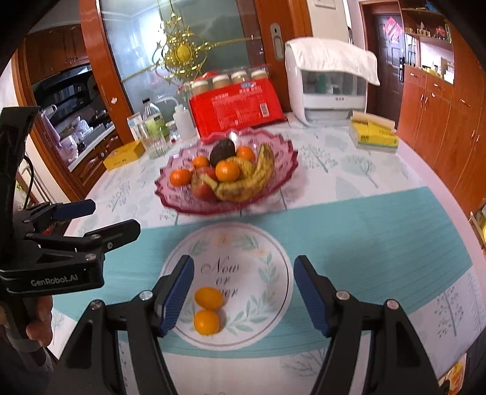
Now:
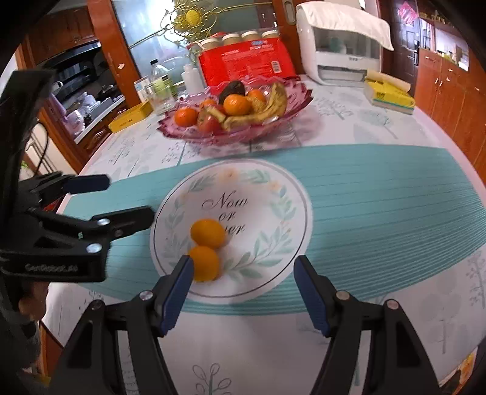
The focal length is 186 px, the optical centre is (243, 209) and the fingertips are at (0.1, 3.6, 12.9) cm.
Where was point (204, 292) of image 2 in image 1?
[208, 342]
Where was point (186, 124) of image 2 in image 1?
[180, 184]
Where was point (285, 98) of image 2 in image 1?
[272, 161]
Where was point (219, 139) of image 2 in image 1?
[212, 208]
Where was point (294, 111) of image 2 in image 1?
[281, 182]
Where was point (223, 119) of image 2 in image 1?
[216, 186]
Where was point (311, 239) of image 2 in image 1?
[291, 300]
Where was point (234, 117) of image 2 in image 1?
[225, 183]
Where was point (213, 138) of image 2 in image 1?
[207, 207]
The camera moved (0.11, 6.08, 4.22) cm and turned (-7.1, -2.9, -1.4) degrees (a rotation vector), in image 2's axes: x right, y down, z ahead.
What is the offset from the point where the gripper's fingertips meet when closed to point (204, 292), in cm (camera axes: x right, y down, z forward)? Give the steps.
Match in image 1: (208, 342)
Lens distortion: too large to triangulate
Estimated depth ≈ 16.7 cm
Right of the camera ≈ -3.8 cm
Down from the camera ≈ 8.2 cm
Offset = (right, down, depth) − fingertips = (-3.8, 8.2, 16.7) − (0.1, 3.6, 12.9) = (-3.9, 4.6, 3.8) cm
Would closing now pinch that exact spot? no
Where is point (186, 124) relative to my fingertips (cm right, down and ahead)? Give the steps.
Match in image 1: (180, 184)
Lens distortion: too large to triangulate
Estimated depth ≈ 29.0 cm
Right of the camera ≈ -10.1 cm
Down from the camera ≈ -14.8 cm
Offset = (right, down, depth) − fingertips = (-10.1, -14.8, 29.0) − (0.1, 3.6, 12.9) = (-10.2, -18.4, 16.1) cm
Would closing now pinch that exact spot? no
